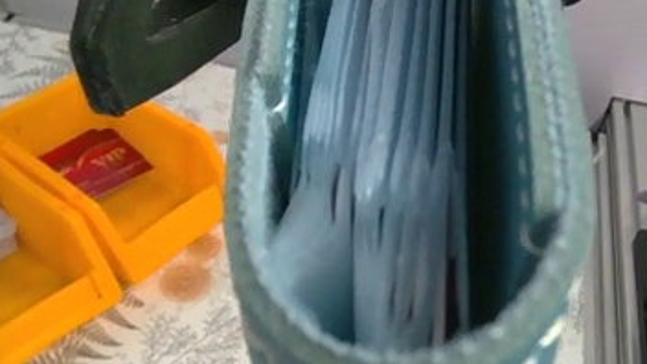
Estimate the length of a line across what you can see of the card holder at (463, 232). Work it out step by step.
True size ~ 2.2 cm
Edges: (231, 272), (592, 210)
Apparent size = sqrt((592 - 231)**2 + (272 - 210)**2) = 366 px
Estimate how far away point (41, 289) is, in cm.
59.9
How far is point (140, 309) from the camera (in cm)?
60.4
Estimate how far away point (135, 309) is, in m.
0.603
